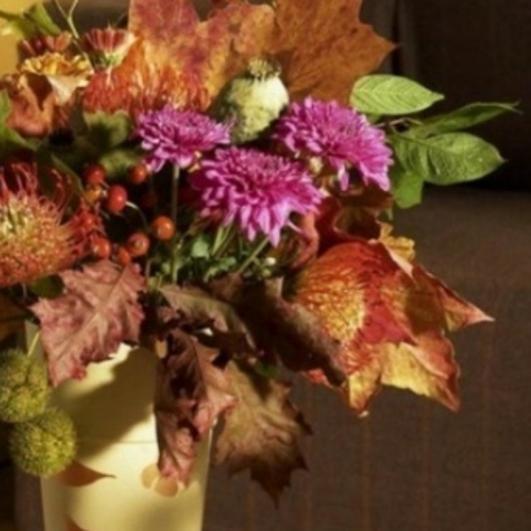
The width across the green spiky seed pod at [252, 100] works out to 0.03 m.
End to end, the green spiky seed pod at [252, 100] spans about 0.05 m.
The depth of the oak leaf at [187, 401] is 1.33 m.
The green spiky seed pod at [252, 100] lies at roughly 1.34 m from the camera.
